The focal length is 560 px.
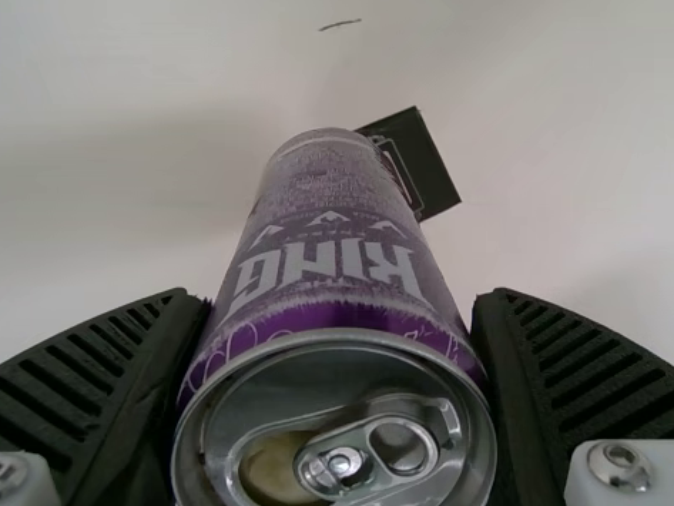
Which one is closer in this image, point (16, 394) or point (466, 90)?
point (16, 394)

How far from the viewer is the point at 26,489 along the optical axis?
0.068 m

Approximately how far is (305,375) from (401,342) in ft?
0.055

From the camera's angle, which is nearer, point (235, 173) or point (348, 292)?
point (348, 292)

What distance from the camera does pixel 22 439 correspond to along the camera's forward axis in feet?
0.266

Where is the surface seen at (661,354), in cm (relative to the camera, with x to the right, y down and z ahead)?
(19.3, 6.0, 31.4)

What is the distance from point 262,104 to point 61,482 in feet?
0.818

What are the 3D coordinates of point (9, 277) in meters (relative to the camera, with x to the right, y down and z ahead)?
(-0.162, 0.012, 0.288)

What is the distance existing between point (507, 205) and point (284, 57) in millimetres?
147

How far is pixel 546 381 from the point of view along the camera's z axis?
3.54 inches

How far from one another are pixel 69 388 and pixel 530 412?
7.3 cm

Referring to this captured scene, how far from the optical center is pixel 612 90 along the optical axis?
0.315 meters

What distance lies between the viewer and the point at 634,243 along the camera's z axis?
12.36 inches

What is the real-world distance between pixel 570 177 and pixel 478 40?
0.310 feet

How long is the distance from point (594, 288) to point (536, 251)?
0.138 feet

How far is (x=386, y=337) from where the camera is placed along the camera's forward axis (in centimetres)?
8.9

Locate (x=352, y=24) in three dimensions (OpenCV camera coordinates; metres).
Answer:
(0.009, -0.125, 0.304)

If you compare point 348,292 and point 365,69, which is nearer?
point 348,292

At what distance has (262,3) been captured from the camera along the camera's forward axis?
0.300m

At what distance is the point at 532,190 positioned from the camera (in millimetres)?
310

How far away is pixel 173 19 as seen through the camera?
297 mm
